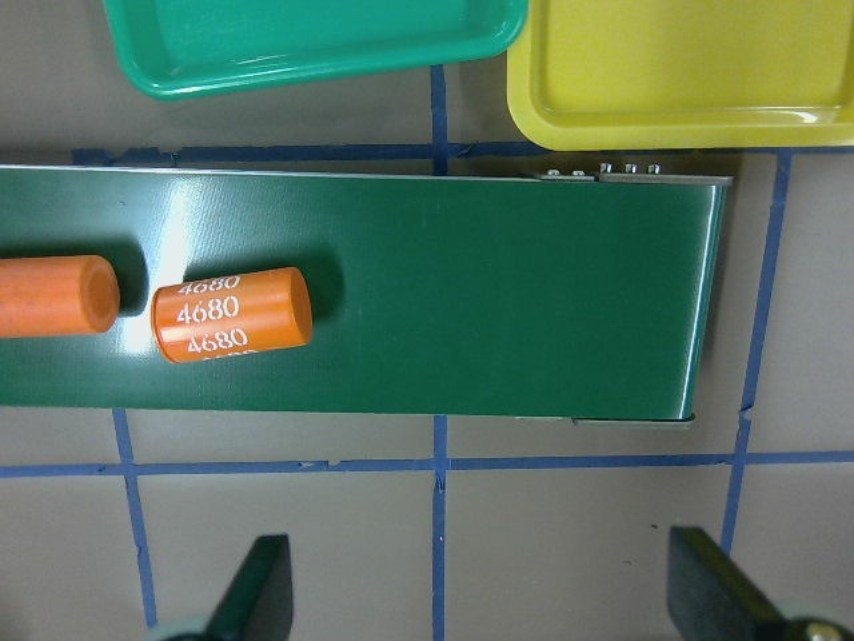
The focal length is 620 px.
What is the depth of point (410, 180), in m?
0.356
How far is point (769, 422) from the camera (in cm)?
48.1
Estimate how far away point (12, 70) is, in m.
0.404
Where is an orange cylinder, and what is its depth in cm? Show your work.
Pixel: (238, 314)
Endpoints: (152, 327), (309, 304)
Size in pixels = √((309 - 152)² + (327 - 304)²) = 159 px
True size ≈ 9.0 cm
Depth = focal length · true size / size in pixels = 620 · 9.0 / 159 = 35.1 cm
